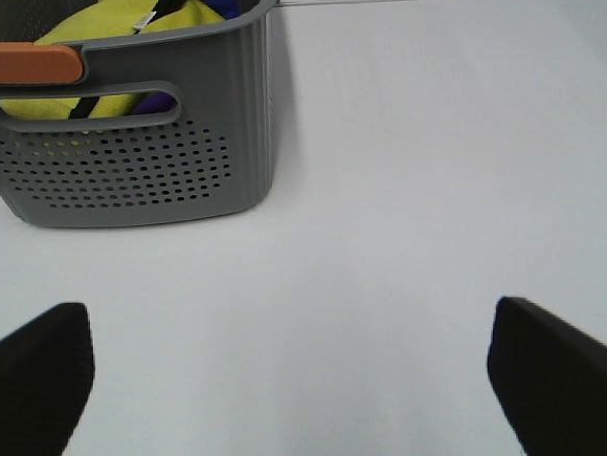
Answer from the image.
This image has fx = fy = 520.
From the viewpoint, pixel <282, 14> is farther than pixel <161, 346> by approximately 25.8 centimetres.
The range from the camera to the grey perforated basket located at <136, 149> is 35.1 centimetres.
From the camera's viewpoint, the farther of pixel <481, 424> and pixel <72, 360> is pixel <481, 424>.
In camera coordinates, pixel <578, 66> has a depth of 55.4 centimetres.
